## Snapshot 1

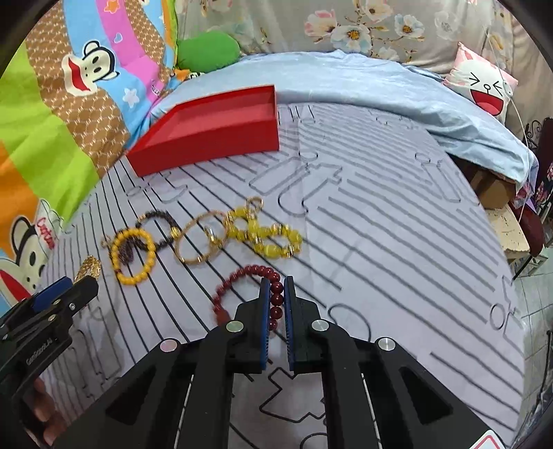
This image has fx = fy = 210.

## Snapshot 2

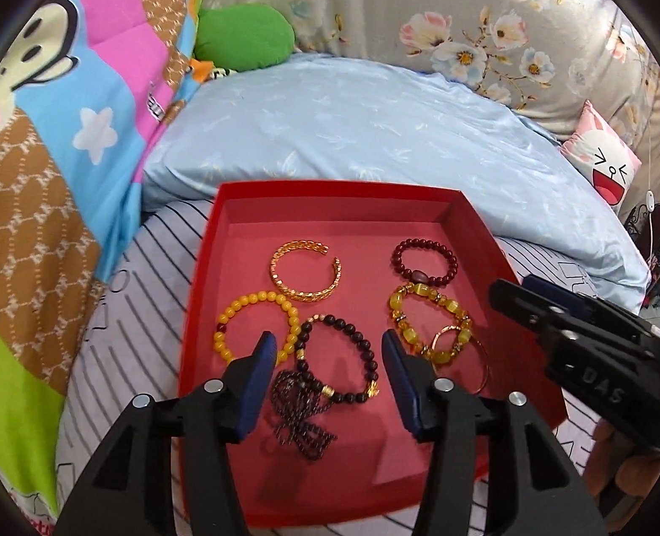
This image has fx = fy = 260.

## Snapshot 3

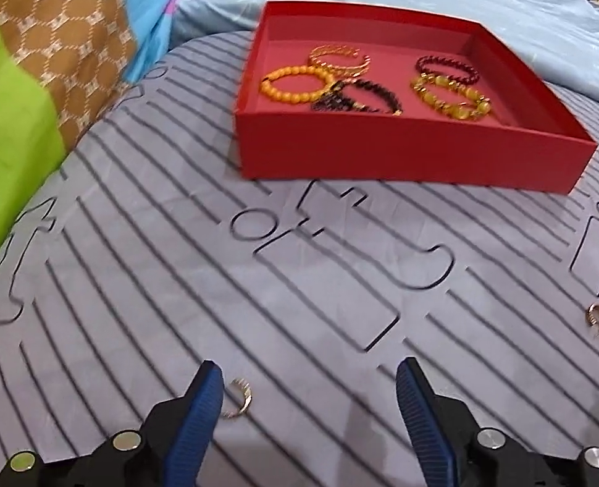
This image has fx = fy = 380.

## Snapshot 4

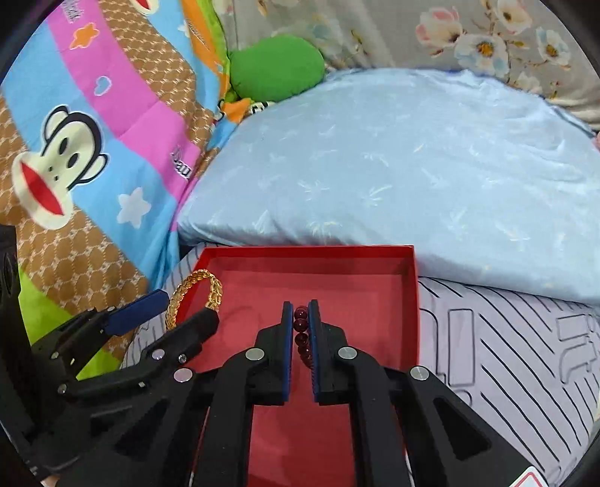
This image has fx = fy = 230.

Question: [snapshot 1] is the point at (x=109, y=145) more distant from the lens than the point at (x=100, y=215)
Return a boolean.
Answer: true

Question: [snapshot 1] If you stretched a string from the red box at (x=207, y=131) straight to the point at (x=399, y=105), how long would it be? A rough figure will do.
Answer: 41 centimetres

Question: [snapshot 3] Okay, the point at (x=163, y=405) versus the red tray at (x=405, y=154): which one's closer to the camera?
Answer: the point at (x=163, y=405)

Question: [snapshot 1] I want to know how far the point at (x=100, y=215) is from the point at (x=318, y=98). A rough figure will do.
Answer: 48 centimetres

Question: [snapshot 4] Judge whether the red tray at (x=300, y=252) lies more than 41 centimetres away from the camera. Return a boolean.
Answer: false

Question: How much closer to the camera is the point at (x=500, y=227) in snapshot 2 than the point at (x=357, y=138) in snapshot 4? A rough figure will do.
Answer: 9 centimetres

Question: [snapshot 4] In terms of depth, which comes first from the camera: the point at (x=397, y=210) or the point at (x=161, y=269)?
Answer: the point at (x=397, y=210)

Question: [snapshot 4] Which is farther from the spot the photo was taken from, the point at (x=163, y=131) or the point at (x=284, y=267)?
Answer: the point at (x=163, y=131)

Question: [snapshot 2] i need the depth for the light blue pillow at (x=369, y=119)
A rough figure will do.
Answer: 36 centimetres

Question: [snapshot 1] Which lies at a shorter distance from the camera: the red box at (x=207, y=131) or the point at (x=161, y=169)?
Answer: the red box at (x=207, y=131)

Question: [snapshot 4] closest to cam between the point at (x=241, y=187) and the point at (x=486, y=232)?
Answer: the point at (x=486, y=232)

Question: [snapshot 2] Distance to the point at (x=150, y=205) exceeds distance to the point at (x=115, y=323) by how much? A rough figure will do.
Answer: 10 centimetres

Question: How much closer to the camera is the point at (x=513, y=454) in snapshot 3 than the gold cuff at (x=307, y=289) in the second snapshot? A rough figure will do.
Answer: 14 centimetres

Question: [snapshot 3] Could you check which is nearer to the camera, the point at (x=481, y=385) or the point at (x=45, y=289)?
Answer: the point at (x=481, y=385)

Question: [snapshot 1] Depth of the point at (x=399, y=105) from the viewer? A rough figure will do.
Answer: 36 centimetres

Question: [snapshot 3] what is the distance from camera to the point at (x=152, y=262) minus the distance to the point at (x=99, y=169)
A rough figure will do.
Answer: -5 centimetres

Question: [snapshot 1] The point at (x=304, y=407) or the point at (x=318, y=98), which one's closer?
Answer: the point at (x=304, y=407)

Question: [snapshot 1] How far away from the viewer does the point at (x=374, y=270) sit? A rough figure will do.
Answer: 16 centimetres

